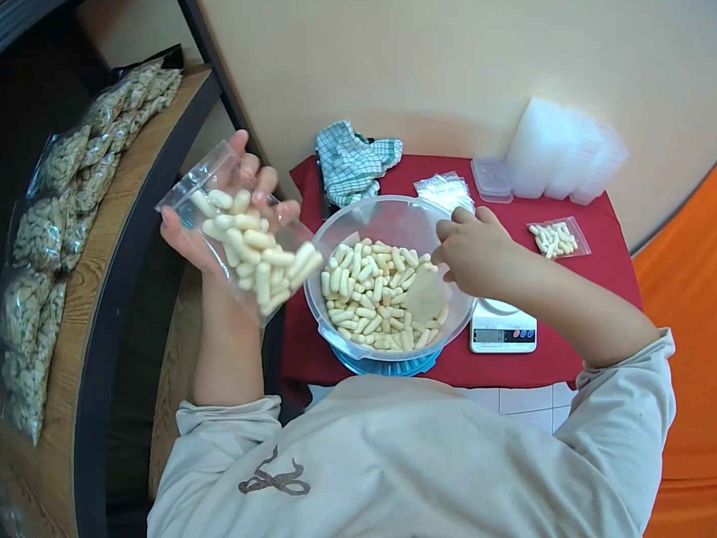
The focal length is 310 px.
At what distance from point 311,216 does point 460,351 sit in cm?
38.8

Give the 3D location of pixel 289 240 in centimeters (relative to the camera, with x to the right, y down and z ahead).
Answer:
(-6.5, -2.6, 28.7)

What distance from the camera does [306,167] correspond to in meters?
0.69

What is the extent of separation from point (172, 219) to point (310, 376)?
1.224ft

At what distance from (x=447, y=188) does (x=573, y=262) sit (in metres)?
0.32

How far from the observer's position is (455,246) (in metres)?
0.31

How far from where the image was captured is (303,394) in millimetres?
569

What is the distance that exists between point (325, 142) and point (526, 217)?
0.47 metres

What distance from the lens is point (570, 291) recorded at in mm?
236

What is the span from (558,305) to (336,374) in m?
0.38

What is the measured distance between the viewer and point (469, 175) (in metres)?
0.65

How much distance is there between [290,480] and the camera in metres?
0.20

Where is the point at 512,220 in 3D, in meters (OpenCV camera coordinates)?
(0.333, -0.102, 0.607)

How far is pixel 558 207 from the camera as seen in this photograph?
0.63 meters

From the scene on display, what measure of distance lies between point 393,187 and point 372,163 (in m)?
0.07

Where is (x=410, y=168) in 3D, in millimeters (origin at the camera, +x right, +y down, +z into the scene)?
(118, -223, 666)

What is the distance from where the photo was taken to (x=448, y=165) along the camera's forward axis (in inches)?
26.24

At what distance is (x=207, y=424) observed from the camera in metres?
0.29
